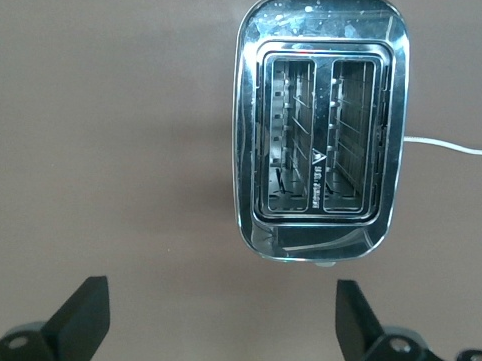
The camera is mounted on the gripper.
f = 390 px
Fingertips: closer than 0.1 metres to the toaster at (322,151)?
no
